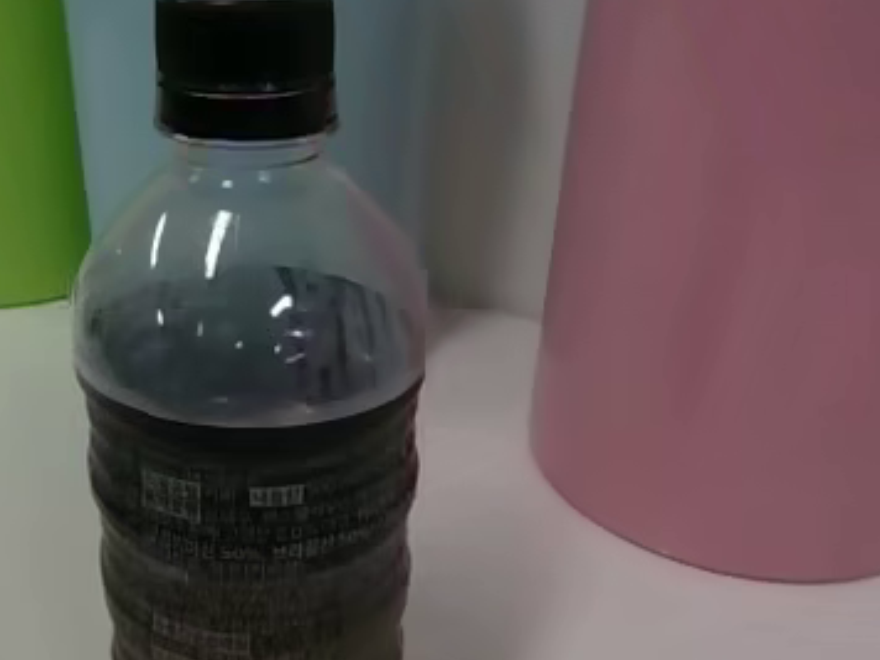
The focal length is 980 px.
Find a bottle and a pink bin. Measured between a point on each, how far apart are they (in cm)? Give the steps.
Bottle: pixel (250, 364), depth ~ 16.5 cm
Pink bin: pixel (720, 332), depth ~ 28.7 cm
Offset across the image ~ 13.4 cm
Depth offset = 28.7 - 16.5 = 12.2 cm
Distance = sqrt(offset across the image**2 + depth offset**2) = sqrt(13.4**2 + 12.2**2) = 18.1 cm
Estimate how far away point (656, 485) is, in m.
0.32
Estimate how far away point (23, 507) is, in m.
0.35
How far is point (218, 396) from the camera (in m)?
0.17
